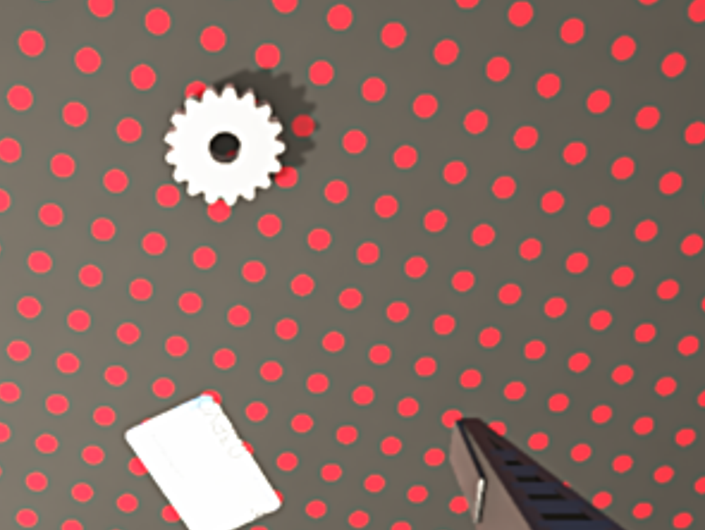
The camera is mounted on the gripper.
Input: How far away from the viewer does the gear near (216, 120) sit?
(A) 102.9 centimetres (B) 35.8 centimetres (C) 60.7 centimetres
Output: (B) 35.8 centimetres
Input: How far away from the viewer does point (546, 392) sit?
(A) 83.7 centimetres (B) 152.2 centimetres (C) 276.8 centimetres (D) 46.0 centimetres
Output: (D) 46.0 centimetres
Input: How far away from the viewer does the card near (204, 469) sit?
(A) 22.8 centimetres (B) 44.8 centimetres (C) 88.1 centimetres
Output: (B) 44.8 centimetres
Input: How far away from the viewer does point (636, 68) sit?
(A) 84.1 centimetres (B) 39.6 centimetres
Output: (B) 39.6 centimetres
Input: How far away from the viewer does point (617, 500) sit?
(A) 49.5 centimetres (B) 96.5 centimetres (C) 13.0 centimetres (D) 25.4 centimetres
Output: (A) 49.5 centimetres
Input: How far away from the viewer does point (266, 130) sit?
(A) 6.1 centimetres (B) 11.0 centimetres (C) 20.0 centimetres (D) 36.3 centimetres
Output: (D) 36.3 centimetres
